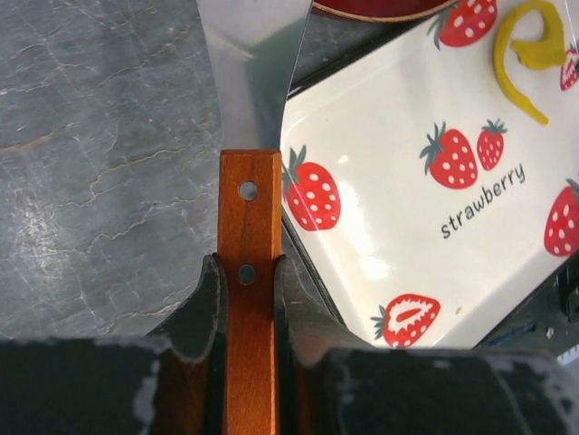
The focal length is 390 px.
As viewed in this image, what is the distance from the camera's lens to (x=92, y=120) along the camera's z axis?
8.47 inches

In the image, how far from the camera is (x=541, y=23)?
35.6 centimetres

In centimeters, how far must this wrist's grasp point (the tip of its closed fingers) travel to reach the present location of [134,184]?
11.9

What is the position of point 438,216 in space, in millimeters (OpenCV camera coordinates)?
(121, -1, 329)

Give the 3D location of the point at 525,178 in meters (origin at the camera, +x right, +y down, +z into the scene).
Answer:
(0.213, -0.036, 0.370)

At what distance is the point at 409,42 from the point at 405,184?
10.6 centimetres

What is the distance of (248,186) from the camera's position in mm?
130

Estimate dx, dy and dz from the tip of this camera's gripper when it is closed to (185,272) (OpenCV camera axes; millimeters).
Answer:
(-54, 16, 99)

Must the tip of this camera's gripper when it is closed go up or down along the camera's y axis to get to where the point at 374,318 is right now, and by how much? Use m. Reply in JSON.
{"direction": "down", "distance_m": 0.060}

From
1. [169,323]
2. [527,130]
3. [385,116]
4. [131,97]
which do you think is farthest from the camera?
[527,130]

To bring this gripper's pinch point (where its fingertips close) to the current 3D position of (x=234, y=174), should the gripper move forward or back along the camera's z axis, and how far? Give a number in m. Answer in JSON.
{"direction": "back", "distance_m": 0.019}

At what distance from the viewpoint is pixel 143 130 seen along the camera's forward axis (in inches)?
8.97

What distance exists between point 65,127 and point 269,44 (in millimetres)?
146

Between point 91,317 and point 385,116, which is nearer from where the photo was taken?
point 91,317

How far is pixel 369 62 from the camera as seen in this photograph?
285mm

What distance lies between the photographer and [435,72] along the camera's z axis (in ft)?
1.027

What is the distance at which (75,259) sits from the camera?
21.9 centimetres

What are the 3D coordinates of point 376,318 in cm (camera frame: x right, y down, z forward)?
(6.8, 7.9, 31.3)

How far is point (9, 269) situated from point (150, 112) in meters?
0.119

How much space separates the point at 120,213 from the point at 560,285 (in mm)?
417

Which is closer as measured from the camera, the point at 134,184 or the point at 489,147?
the point at 134,184

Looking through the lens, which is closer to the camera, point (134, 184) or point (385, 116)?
point (134, 184)

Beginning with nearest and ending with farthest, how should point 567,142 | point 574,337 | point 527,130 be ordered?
point 527,130 → point 567,142 → point 574,337

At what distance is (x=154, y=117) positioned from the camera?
0.753 ft

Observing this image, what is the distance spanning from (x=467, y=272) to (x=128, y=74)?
30.9 cm

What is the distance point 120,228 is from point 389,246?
7.76 inches

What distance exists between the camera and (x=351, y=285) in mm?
299
